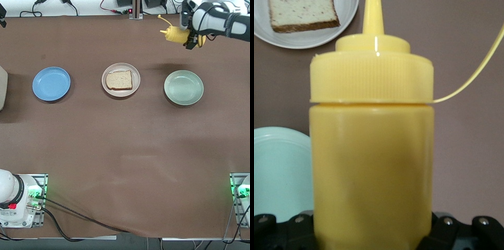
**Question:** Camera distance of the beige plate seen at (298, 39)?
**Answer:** 34.4 cm

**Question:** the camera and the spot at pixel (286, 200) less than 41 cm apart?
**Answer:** Yes

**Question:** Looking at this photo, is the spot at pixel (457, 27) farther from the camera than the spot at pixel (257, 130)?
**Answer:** Yes

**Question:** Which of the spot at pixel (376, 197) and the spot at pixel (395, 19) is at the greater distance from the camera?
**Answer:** The spot at pixel (395, 19)

